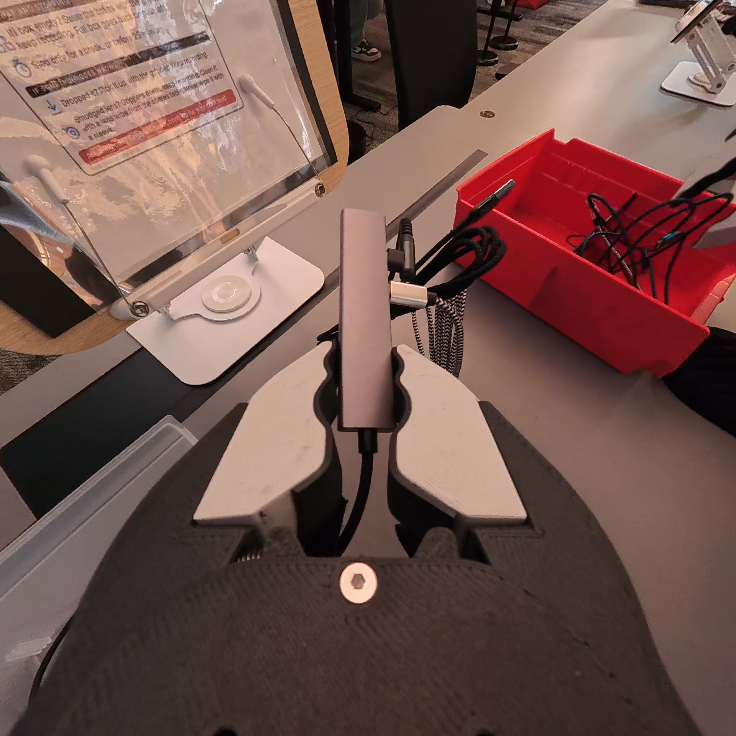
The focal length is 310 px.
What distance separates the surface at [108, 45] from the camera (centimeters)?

18.2 cm

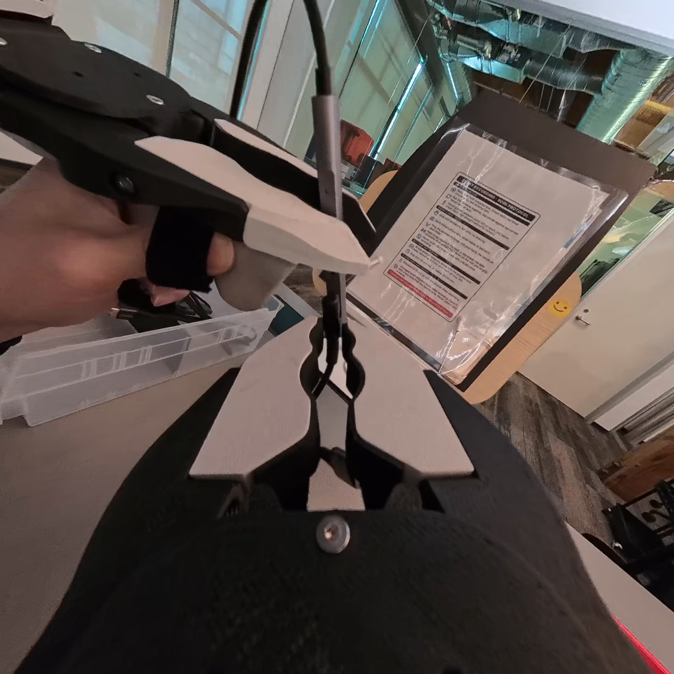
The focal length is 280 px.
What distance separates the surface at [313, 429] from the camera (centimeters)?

7.5 cm

